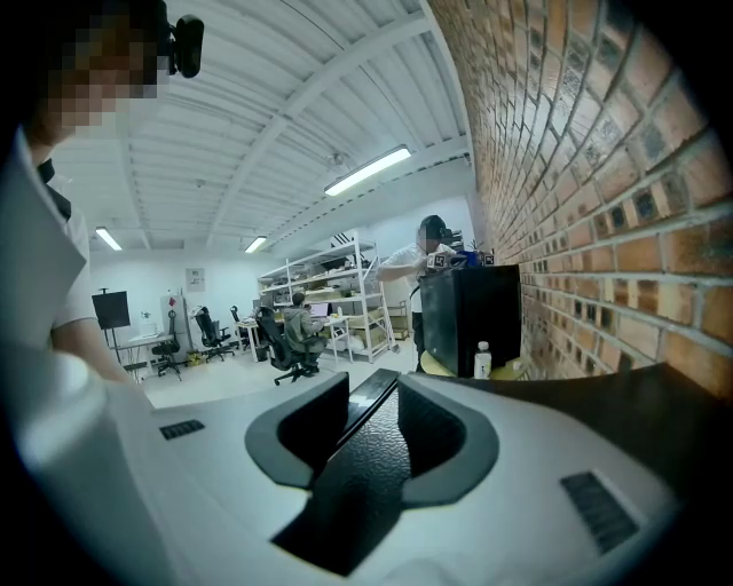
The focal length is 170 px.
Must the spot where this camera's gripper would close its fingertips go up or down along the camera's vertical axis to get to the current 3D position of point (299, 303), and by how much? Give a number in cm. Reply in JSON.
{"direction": "down", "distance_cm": 15.6}

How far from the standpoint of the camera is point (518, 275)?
665 millimetres

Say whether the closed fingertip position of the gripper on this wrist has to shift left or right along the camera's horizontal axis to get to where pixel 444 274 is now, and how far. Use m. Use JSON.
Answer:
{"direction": "right", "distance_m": 0.343}

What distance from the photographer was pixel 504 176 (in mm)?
723

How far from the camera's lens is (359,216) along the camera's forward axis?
3.291 metres

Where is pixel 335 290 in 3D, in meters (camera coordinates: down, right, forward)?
(0.022, -0.566, 2.941)

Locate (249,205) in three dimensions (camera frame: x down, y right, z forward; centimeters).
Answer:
(-155.8, -221.2, 266.1)

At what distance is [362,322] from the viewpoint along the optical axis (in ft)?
8.557

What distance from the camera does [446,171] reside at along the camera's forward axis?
2.222 m

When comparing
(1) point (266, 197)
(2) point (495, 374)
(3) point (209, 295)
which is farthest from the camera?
(3) point (209, 295)

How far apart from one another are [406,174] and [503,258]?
206.7 cm

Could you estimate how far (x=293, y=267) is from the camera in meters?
3.590

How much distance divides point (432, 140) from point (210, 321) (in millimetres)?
4835

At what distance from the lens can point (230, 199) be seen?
2052 millimetres

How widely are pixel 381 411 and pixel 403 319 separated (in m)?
3.603

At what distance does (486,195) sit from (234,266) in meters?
5.272

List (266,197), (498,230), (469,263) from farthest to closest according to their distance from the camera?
(266,197) → (498,230) → (469,263)

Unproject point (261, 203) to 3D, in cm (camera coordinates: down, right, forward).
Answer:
(-159.5, -196.9, 271.6)

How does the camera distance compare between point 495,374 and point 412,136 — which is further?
point 412,136

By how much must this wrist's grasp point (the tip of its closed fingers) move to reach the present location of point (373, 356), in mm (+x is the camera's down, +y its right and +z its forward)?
(1042, 107, 2566)

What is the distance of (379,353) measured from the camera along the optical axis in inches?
111.16

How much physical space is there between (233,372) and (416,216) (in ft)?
14.558

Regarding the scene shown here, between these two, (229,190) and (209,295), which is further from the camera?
(209,295)

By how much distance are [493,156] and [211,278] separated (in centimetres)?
530.3

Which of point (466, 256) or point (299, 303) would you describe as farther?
point (299, 303)

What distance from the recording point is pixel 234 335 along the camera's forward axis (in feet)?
11.671

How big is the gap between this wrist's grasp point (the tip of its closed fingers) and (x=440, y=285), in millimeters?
749
